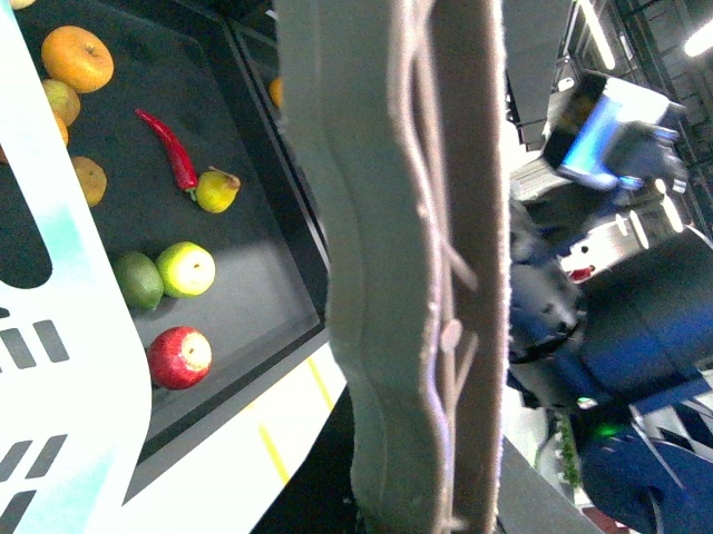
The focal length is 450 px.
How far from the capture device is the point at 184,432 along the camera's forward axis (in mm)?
536

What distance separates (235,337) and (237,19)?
2.363 ft

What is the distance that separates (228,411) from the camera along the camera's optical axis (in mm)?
602

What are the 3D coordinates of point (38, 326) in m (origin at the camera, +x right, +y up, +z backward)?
(-0.146, -0.026, -0.203)

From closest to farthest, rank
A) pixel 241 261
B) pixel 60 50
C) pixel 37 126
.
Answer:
pixel 37 126 < pixel 60 50 < pixel 241 261

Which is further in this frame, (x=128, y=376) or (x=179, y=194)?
(x=179, y=194)

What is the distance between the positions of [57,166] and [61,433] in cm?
12.1

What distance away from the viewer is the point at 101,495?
6.82 inches

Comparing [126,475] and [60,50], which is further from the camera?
[60,50]

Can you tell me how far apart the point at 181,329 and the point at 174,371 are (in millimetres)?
56

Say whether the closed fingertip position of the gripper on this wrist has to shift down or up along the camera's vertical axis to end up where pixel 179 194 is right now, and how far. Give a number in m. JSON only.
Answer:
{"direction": "up", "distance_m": 0.146}

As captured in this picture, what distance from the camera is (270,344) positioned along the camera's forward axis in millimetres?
778

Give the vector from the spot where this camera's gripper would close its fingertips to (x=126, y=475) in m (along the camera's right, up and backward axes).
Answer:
(-0.108, -0.067, -0.089)

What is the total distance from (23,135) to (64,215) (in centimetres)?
3.5

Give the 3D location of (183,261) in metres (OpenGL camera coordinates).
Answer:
(-0.234, 0.012, -0.602)

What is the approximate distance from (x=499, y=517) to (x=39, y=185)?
20.5cm

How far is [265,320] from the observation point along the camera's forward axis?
79.3cm

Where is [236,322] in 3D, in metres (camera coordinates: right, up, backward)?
(-0.194, -0.083, -0.727)

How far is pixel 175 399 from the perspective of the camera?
57.3 centimetres

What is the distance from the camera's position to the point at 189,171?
0.719m

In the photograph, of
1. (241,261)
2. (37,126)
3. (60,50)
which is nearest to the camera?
(37,126)

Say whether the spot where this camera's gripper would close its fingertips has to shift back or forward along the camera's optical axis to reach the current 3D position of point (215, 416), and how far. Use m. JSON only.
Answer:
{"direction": "forward", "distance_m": 0.479}

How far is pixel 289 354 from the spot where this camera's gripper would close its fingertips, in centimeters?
69.1

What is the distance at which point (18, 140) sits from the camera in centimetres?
17.8

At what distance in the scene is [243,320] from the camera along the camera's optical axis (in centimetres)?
74.1

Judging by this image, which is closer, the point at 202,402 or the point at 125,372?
the point at 125,372

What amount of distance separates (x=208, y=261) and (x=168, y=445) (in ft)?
0.813
